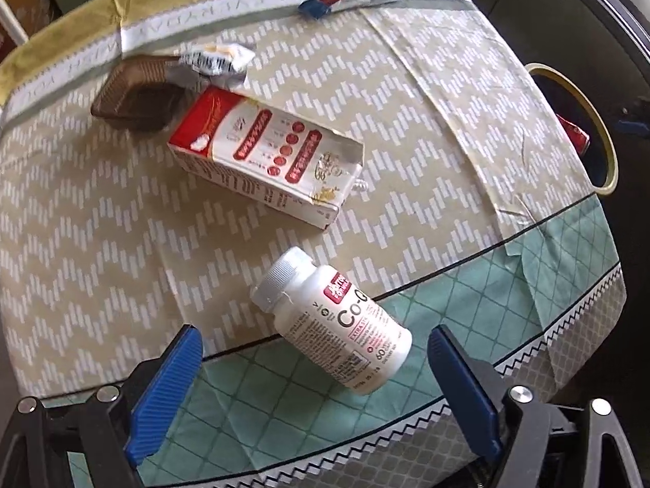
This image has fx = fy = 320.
The breadth of the white pill bottle at [321, 312] is about 4.3cm.
In real life, the white pill bottle at [321, 312] is about 8.2cm long.
The picture puts the white pill bottle at [321, 312] at a depth of 14.9cm.
A string stretched from the brown plastic tray at [135, 98] to the white pill bottle at [321, 312] would measure 22.8cm.
